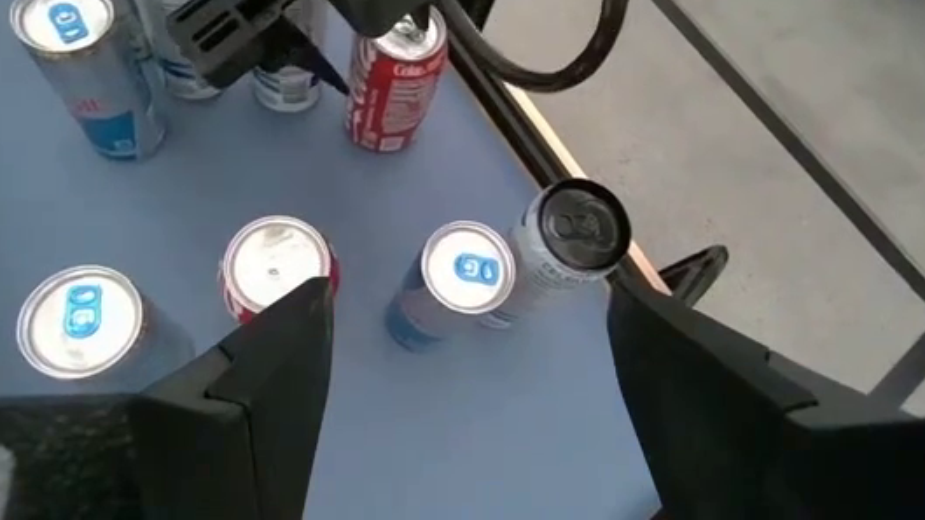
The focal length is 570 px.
If image x increased to the left instead, would the x of the red can at <397, 62> minus the x of the slim can at <569, 237> be positive or negative? positive
When handing tools across in bottom-to-top image order, which of the red can at <397, 62> or the slim can at <569, 237> passes over first? the slim can
Viewing this photo upside down, on which side of the red can at <397, 62> does the slim can at <569, 237> appear: right or left? left
